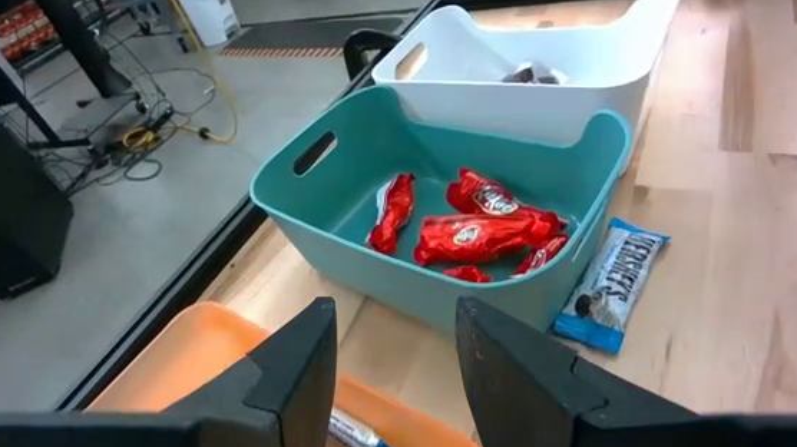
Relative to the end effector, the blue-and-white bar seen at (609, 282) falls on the right.
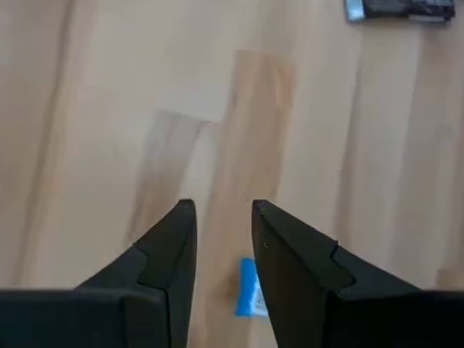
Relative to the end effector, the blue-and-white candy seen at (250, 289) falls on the right.
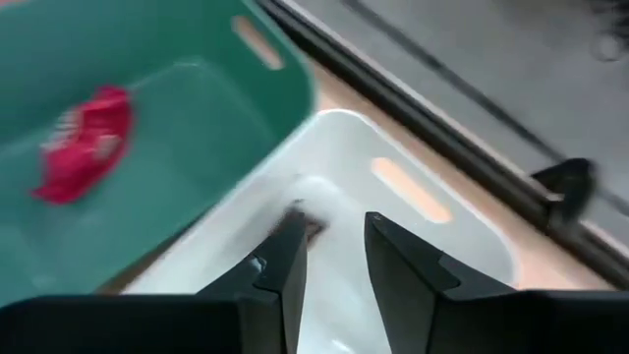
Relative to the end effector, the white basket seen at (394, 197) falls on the right.
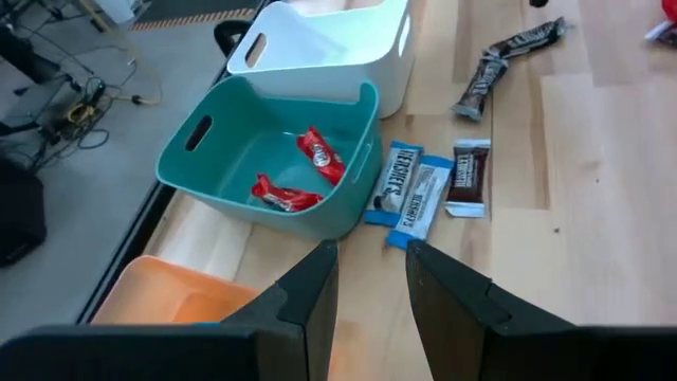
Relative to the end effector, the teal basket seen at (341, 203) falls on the left.
